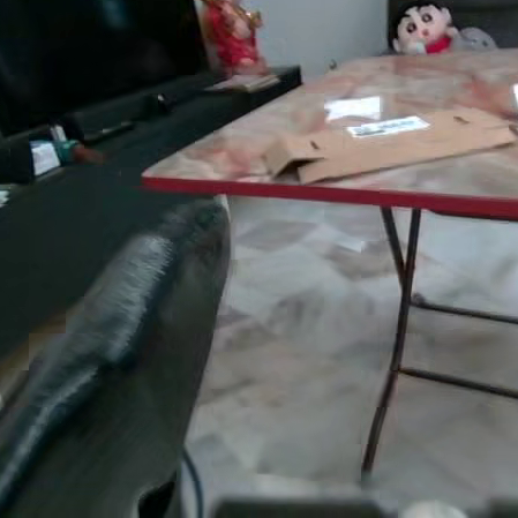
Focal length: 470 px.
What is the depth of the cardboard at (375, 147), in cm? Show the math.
Physical span ≈ 30.0 cm
Edge pixels: (267, 165), (509, 125)
Apparent span = sqrt((509 - 267)^2 + (165 - 125)^2) = 245 px
Depth = focal length * physical span / apparent span = 470 * 30.0 / 245 = 57.6 cm
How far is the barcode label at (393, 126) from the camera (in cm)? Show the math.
Physical span ≈ 10.0 cm
Edge pixels: (350, 134), (424, 121)
Apparent span = sqrt((424 - 350)^2 + (134 - 121)^2) = 75 px
Depth = focal length * physical span / apparent span = 470 * 10.0 / 75 = 62.7 cm
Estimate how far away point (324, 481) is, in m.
0.95
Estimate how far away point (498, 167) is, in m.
0.48
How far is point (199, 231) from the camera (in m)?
0.08
